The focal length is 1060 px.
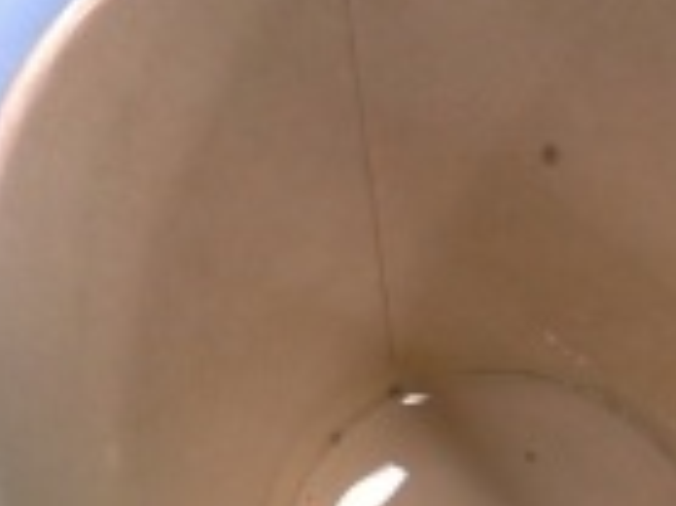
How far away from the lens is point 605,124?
0.124m

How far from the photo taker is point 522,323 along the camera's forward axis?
0.538ft

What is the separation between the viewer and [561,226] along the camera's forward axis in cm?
14.5

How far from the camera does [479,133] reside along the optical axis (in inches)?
5.18

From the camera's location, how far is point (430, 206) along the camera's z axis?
0.144 meters

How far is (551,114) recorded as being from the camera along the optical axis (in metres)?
0.126

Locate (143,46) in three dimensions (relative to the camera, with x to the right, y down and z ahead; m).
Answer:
(-0.017, -0.018, 0.090)

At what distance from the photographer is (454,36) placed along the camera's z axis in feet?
0.382

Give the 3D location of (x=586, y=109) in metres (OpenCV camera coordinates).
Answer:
(0.030, -0.017, 0.123)

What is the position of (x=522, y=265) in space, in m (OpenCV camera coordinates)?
(0.027, 0.002, 0.154)

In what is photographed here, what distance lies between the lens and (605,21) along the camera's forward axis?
4.35 inches

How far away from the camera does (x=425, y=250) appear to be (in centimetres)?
15.2
